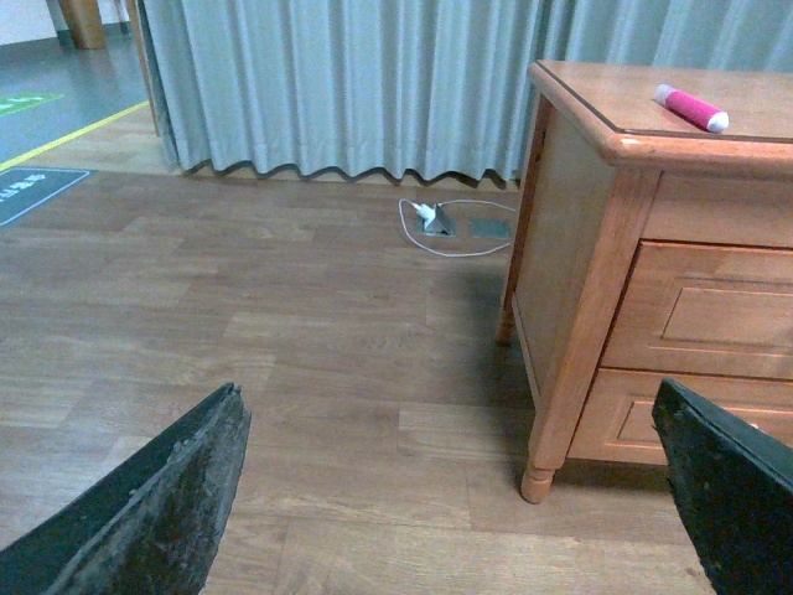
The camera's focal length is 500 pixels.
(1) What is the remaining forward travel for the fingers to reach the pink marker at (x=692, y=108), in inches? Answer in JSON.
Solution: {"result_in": 14.6}
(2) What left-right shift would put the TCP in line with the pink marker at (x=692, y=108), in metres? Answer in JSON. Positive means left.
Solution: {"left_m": -0.246}
